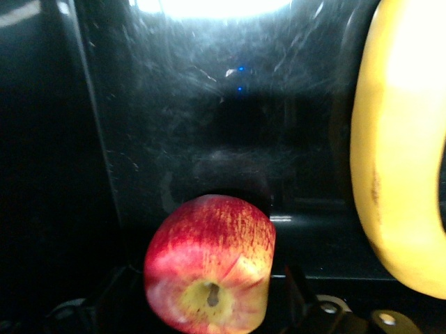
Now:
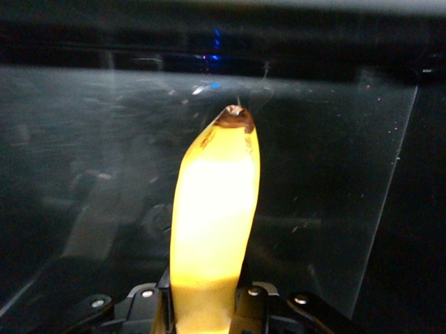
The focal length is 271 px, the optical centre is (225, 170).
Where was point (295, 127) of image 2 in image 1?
out of view
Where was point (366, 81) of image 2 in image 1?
out of view
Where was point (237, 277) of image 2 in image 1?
moved
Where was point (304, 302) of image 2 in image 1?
on the gripper
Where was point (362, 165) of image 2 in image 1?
out of view
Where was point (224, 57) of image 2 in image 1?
out of view
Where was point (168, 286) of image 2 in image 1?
on the gripper
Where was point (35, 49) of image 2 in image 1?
out of view
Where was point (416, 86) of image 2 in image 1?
out of view
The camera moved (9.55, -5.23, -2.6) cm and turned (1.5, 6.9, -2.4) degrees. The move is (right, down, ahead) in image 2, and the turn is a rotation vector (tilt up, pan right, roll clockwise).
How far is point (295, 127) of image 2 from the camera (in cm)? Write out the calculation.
Same point in image 1: out of view, so can't triangulate
Depth ≈ 16.5 cm
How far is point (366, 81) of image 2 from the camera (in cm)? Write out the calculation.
Same point in image 1: out of view, so can't triangulate
Depth ≈ 15.5 cm
